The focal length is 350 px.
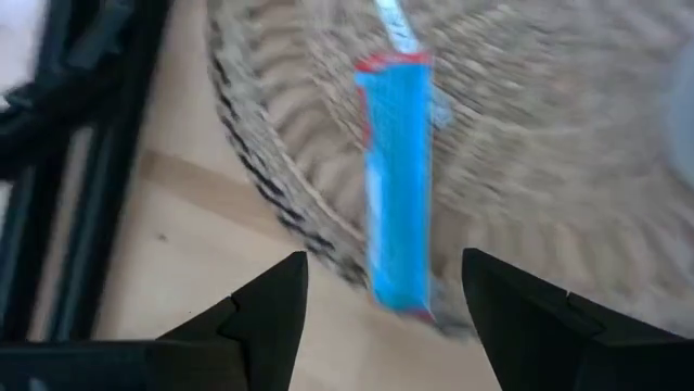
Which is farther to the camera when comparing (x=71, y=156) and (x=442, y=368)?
(x=71, y=156)

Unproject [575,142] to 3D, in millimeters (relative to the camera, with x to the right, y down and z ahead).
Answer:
(112, -28, 173)

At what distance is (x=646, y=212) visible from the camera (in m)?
0.167

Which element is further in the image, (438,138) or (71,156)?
(71,156)

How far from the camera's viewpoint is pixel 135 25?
21.6cm

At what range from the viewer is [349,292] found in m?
0.209

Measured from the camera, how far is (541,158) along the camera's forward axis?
0.581 feet

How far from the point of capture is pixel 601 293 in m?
0.173

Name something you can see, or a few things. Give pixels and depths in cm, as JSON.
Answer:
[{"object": "blue granola bar", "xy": [397, 178], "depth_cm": 16.7}]

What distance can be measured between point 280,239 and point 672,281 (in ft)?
0.671

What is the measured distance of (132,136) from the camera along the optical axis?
232 millimetres

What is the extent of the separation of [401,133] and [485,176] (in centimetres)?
5.4

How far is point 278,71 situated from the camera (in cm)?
21.2

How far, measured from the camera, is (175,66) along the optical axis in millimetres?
232

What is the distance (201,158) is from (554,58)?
0.696ft

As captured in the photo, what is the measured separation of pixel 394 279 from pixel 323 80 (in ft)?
0.390

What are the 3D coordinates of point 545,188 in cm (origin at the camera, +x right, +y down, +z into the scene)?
(10.0, -0.5, 17.7)

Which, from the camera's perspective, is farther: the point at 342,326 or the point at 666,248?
the point at 342,326
